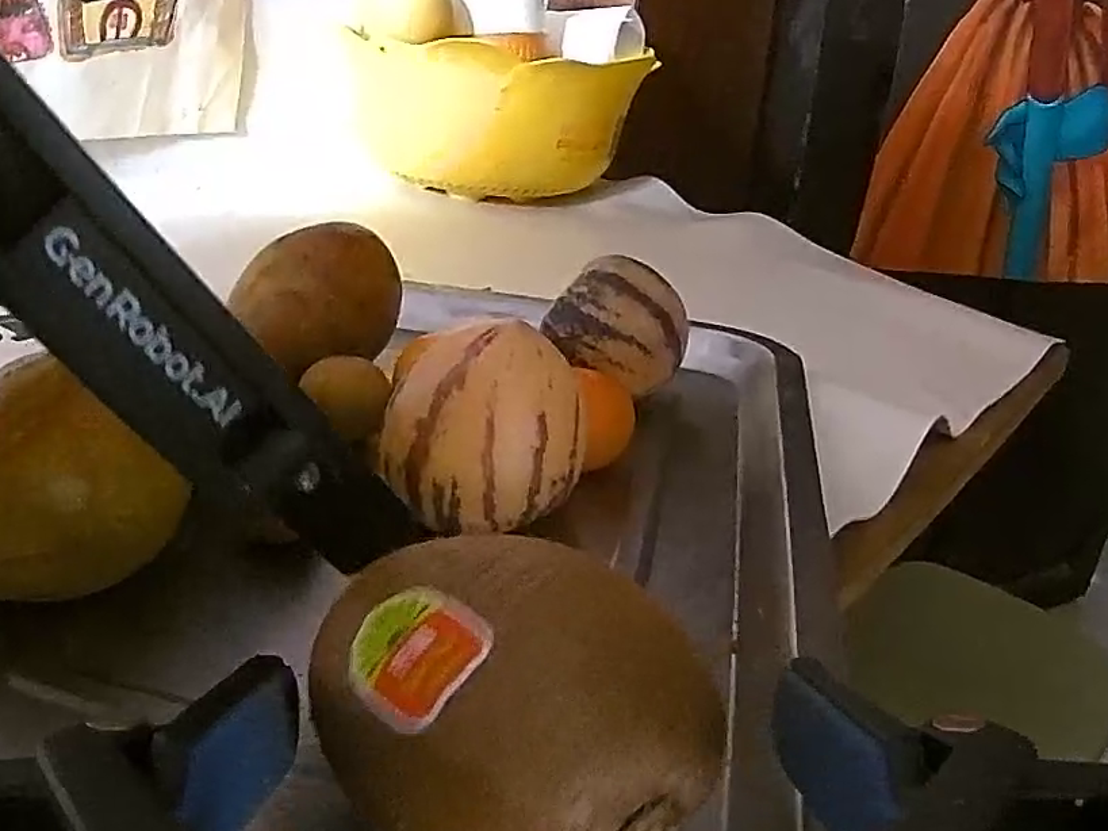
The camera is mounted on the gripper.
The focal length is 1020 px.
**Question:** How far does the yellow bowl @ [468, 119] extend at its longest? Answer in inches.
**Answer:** 6.5 in

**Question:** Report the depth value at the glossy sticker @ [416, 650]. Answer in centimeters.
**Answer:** 12.3 cm

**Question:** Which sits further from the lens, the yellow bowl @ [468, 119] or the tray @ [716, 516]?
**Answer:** the yellow bowl

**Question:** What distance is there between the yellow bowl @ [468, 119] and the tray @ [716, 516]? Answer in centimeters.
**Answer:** 37.1 cm

